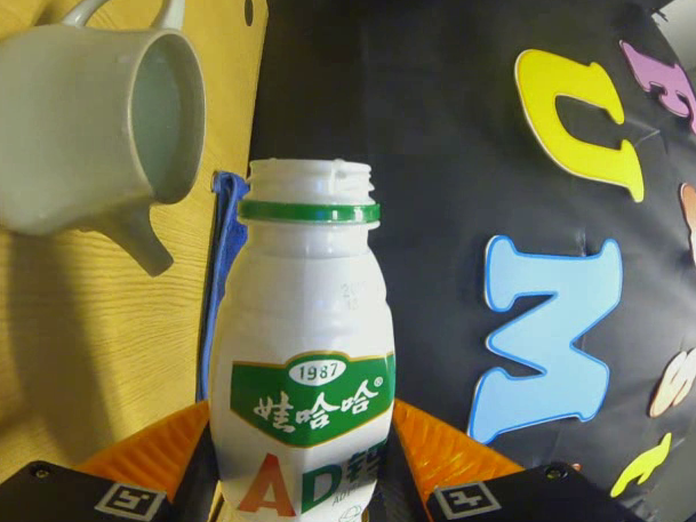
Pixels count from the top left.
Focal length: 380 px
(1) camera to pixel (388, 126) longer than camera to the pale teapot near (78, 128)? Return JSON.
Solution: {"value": true}
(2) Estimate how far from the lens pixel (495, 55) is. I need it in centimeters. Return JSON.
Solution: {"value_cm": 51}
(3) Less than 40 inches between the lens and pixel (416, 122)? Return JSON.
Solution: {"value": true}
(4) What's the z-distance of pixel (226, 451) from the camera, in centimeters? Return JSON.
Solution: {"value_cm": 10}
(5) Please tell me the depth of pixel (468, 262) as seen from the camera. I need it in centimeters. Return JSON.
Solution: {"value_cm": 51}
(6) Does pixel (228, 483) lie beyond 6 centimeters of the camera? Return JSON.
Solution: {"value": true}
